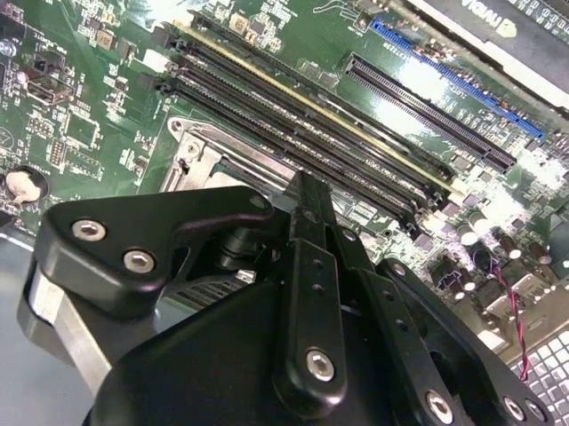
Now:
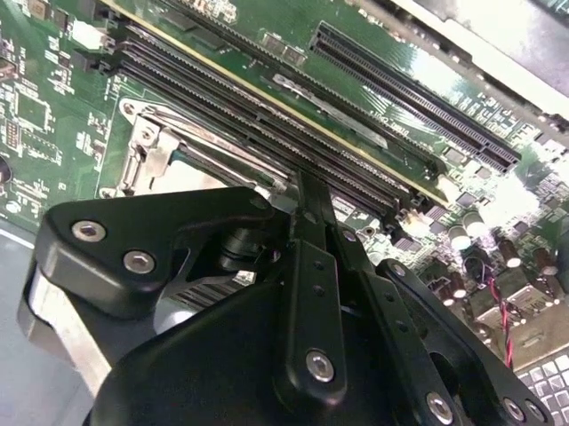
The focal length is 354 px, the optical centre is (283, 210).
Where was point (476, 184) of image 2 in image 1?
[479, 186]
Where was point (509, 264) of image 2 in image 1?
[512, 255]
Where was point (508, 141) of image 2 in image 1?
[504, 149]
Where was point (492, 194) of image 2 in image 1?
[493, 196]
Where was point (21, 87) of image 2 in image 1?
[75, 108]
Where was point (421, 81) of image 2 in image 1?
[433, 100]
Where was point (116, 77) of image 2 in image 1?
[168, 99]
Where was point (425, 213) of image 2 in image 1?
[441, 210]
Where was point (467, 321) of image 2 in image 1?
[476, 314]
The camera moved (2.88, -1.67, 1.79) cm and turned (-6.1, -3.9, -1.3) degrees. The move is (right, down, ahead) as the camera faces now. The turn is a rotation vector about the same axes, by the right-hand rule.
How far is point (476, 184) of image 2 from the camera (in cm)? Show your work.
Same point in image 1: (479, 186)
Lens distortion: small
With the camera's turn undone = (479, 186) rotated by (6.1, 3.9, 1.3) degrees = (516, 151)
Disparity in x = 516 - 476 = 40 px
Pixels from centre = 516 - 283 = 233 px
Depth = (focal length * move right - pixels from centre * move ahead) / disparity = (354 * 2.88 - 233 * 1.79) / 40 = (1019.52 - 417.07) / 40 = 602.45 / 40 = 15.1 cm
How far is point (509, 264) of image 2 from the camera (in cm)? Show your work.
Same point in image 1: (512, 255)
Lens distortion: small
With the camera's turn undone = (512, 255) rotated by (6.1, 3.9, 1.3) degrees = (545, 224)
Disparity in y = 224 - 264 = -40 px
Pixels from centre = 224 - 210 = 14 px
Depth = (focal length * move down - pixels from centre * move ahead) / disparity = (354 * (-1.67) - 14 * 1.79) / (-40) = (-591.18 - 25.06) / (-40) = -616.24 / (-40) = 15.4 cm
